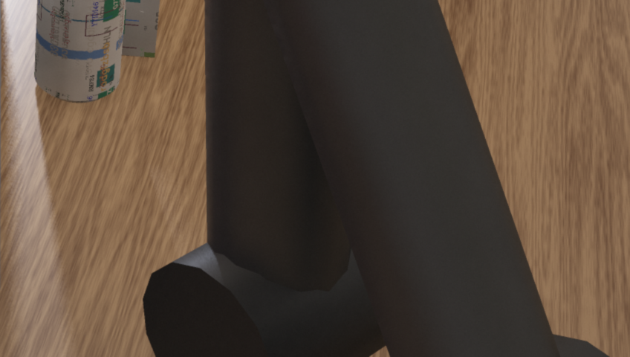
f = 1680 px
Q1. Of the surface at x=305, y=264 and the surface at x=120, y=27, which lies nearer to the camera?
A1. The surface at x=305, y=264.

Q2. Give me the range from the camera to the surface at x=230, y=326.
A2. Approx. 914mm.

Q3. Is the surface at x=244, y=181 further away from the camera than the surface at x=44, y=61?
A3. No.

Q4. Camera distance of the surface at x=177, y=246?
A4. Approx. 1163mm.

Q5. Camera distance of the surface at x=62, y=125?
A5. Approx. 1254mm.

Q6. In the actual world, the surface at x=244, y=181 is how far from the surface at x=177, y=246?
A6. Approx. 286mm.

